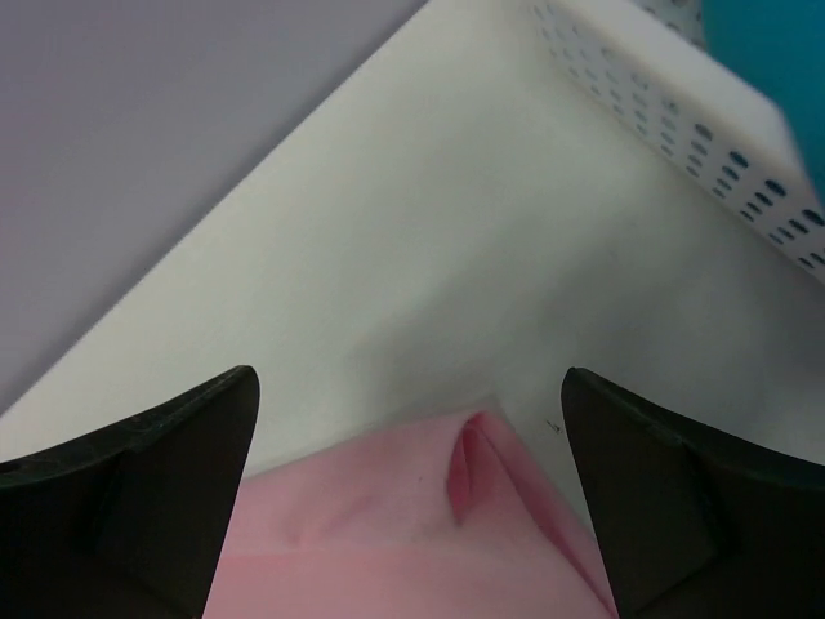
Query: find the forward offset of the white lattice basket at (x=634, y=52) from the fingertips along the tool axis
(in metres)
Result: 0.040 m along the approach axis.
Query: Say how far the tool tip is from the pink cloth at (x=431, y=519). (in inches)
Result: About 3.0 in from the pink cloth at (x=431, y=519).
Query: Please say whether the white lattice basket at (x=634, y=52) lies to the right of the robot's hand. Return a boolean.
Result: True
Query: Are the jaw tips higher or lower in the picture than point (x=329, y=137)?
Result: The jaw tips are lower in the picture.
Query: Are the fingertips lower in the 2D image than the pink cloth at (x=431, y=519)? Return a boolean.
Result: False.
